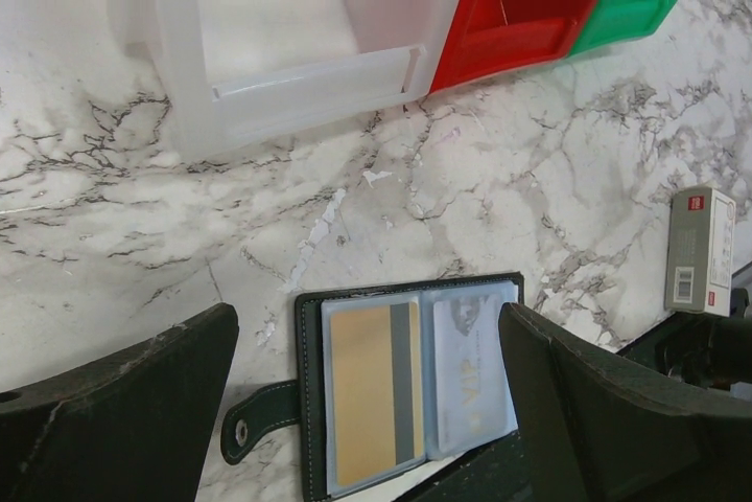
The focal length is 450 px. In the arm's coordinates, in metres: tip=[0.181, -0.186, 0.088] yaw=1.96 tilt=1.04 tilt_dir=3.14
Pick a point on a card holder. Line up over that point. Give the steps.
Card holder: at (398, 394)
Where the gripper would land: (284, 303)
Error right in the picture ≈ 0.061 m
Error up in the picture ≈ -0.050 m
Picture right, in the arm's axes = (cos(yaw), sin(yaw)) = (cos(1.96), sin(1.96)) = (-0.379, 0.925)
Picture up, in the arm's axes = (-sin(yaw), cos(yaw)) = (-0.925, -0.379)
Move = error right × picture right + error up × picture up = 0.061 × (-0.379, 0.925) + (-0.050) × (-0.925, -0.379) = (0.023, 0.075) m
New position = tip + move = (0.181, -0.186) + (0.023, 0.075) = (0.204, -0.111) m
Length of the move = √(0.023² + 0.075²) = 0.078 m
Lined up to begin with (within 0.02 m)? 0.078 ≥ 0.02, so no
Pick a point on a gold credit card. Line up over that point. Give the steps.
Gold credit card: at (373, 347)
Where the gripper would land: (284, 303)
Error right in the picture ≈ 0.045 m
Error up in the picture ≈ -0.023 m
Picture right, in the arm's axes = (cos(yaw), sin(yaw)) = (cos(1.96), sin(1.96)) = (-0.379, 0.925)
Picture up, in the arm's axes = (-sin(yaw), cos(yaw)) = (-0.925, -0.379)
Move = error right × picture right + error up × picture up = 0.045 × (-0.379, 0.925) + (-0.023) × (-0.925, -0.379) = (0.004, 0.050) m
New position = tip + move = (0.181, -0.186) + (0.004, 0.050) = (0.185, -0.136) m
Length of the move = √(0.004² + 0.050²) = 0.050 m
Lined up to begin with (within 0.02 m)? 0.050 ≥ 0.02, so no
